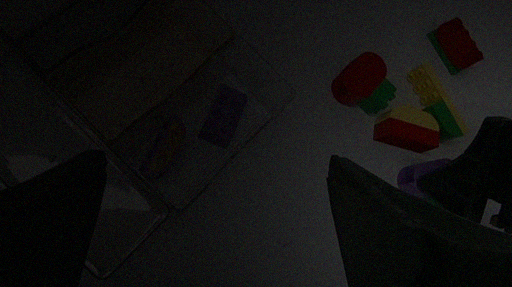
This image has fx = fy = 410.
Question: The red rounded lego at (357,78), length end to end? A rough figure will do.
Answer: ~7cm

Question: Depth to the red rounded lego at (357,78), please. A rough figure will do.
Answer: ~45cm

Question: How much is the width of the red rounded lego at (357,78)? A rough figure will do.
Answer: ~4cm

